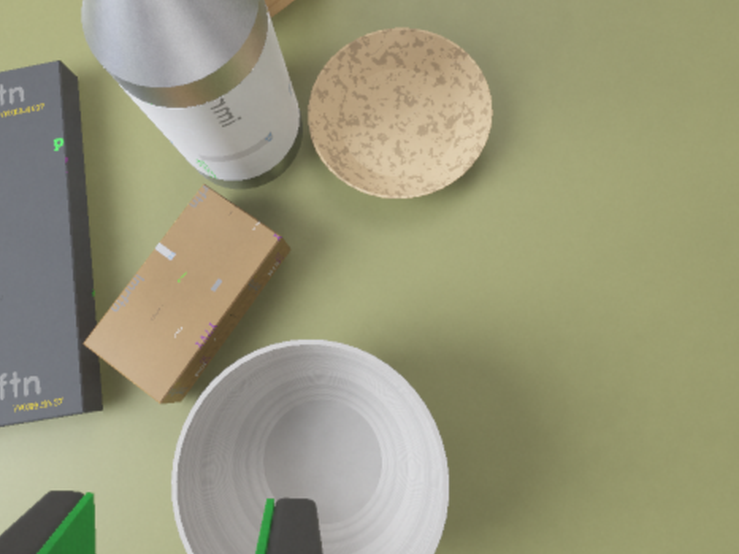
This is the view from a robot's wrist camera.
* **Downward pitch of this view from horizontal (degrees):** 80
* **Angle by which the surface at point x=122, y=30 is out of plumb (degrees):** 34
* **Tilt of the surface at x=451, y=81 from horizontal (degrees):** 35
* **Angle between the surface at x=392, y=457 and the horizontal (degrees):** 45
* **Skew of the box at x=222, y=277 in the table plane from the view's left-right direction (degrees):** 55
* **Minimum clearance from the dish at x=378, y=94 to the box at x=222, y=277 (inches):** 2
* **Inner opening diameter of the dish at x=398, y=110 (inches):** 4
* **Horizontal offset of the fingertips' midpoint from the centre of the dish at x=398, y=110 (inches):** 7
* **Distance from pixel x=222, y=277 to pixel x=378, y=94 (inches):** 5
